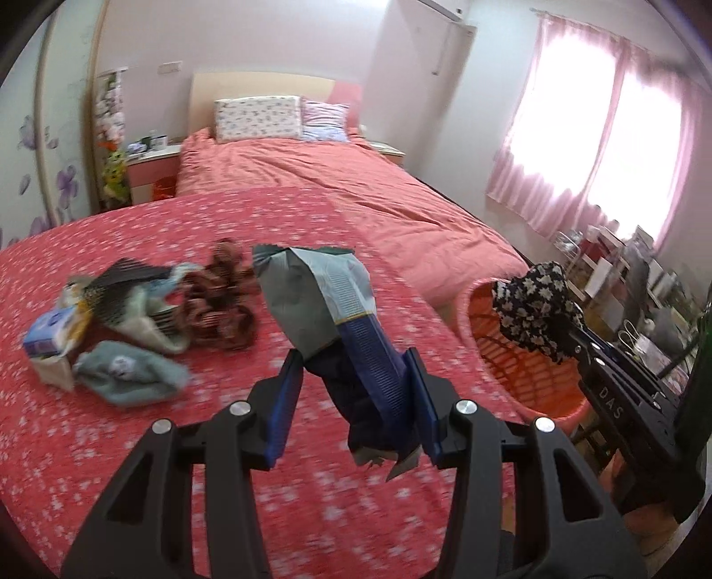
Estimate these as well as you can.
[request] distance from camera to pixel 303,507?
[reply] Depth: 12.8 cm.
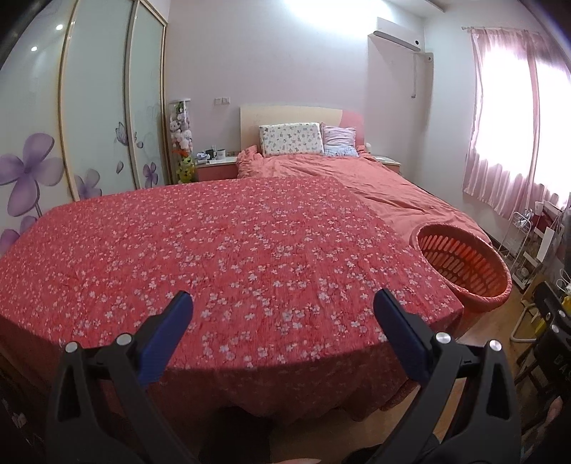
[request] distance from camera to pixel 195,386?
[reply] Depth: 16.4 cm.
